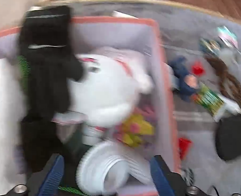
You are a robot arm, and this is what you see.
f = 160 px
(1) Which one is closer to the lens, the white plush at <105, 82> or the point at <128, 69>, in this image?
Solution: the white plush at <105, 82>
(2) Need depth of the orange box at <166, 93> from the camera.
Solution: 10.2 in
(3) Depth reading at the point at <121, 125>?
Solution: 10.5 in
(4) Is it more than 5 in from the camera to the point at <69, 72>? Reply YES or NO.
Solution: YES
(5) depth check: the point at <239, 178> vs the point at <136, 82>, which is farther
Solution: the point at <239, 178>
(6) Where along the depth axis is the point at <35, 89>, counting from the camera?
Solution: 8.1 in
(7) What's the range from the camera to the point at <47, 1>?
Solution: 16.9 in
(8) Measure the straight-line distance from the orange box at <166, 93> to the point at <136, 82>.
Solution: 2.0 in
